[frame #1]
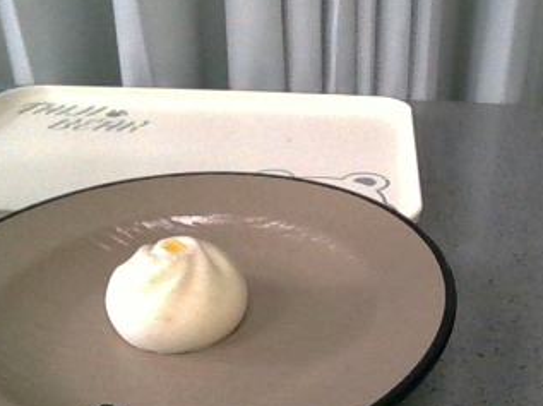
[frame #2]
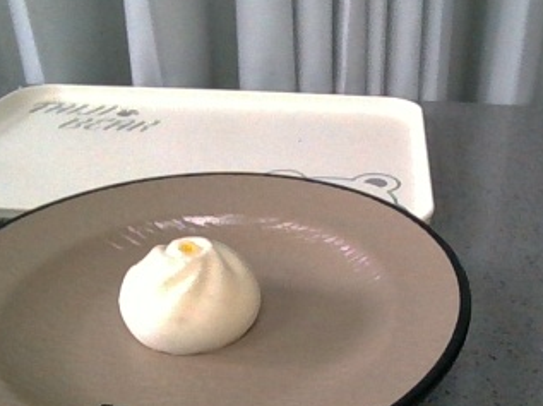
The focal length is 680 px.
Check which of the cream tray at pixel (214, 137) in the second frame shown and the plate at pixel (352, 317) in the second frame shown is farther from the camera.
The cream tray
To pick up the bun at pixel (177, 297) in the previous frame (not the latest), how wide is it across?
Around 5.9 cm
